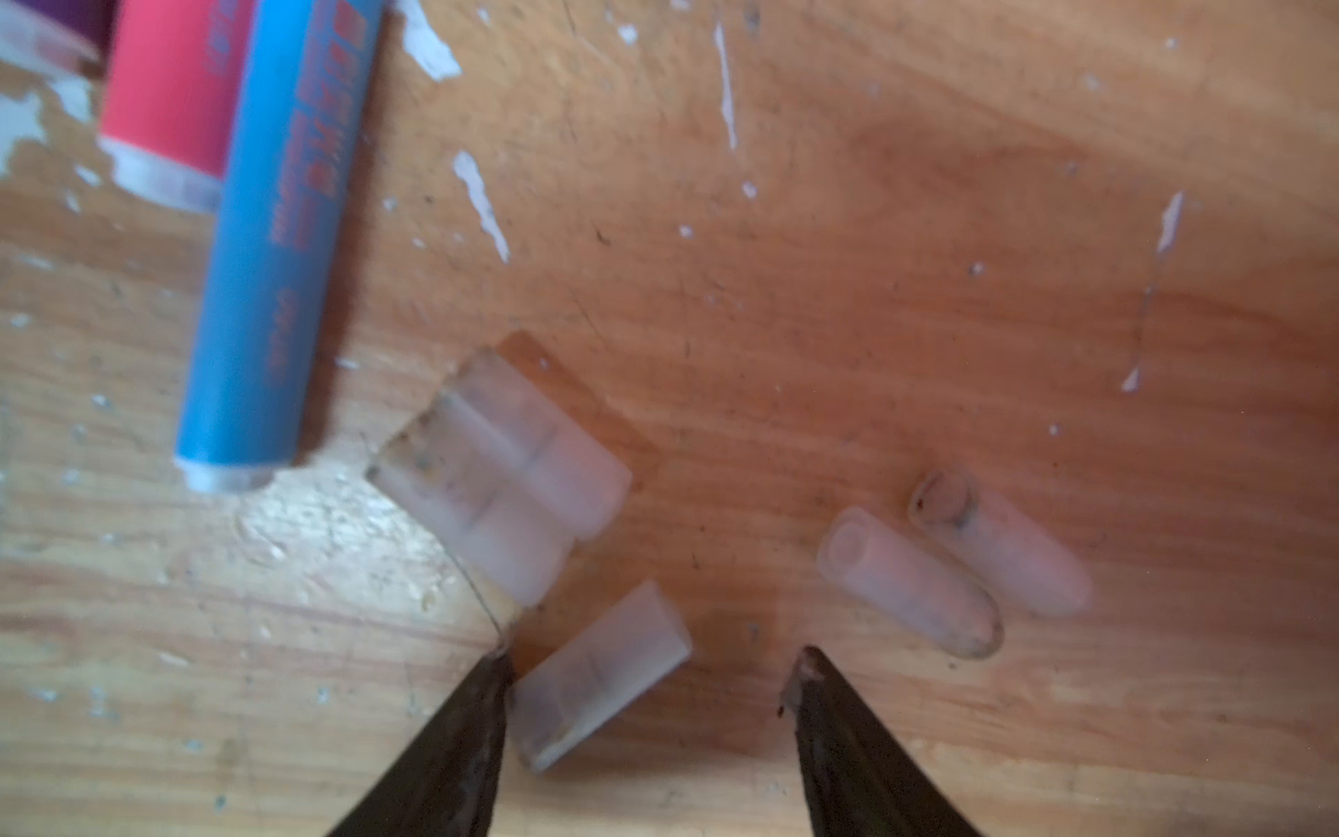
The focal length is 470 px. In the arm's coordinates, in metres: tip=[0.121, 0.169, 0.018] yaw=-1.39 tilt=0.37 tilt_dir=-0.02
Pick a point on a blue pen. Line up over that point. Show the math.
Blue pen: pixel (267, 253)
Where the gripper would land: (648, 668)
Offset right in the picture ≈ -0.059 m
Offset up in the picture ≈ 0.075 m
Picture right, in the arm's axes = (cos(yaw), sin(yaw)) = (cos(-1.39), sin(-1.39)) = (0.180, -0.984)
Picture up, in the arm's axes = (-sin(yaw), cos(yaw)) = (0.984, 0.180)
Move = offset right * picture right + offset up * picture up = -0.059 * (0.180, -0.984) + 0.075 * (0.984, 0.180) = (0.063, 0.072) m
Target = tip + move = (0.121, 0.169) + (0.063, 0.072) = (0.184, 0.241) m
Length of the move = sqrt(0.063^2 + 0.072^2) = 0.096 m
Already lined up (within 0.02 m)? 0.096 >= 0.02, so no
